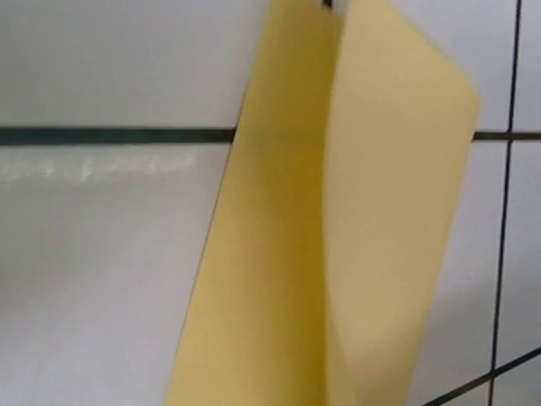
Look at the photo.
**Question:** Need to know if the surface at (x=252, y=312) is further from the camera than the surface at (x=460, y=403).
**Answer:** No

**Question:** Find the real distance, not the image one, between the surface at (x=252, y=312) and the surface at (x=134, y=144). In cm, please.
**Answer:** 5.4 centimeters

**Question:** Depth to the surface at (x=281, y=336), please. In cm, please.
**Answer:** 16.0 centimeters

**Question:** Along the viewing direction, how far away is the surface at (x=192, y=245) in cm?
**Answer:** 14.0 centimeters

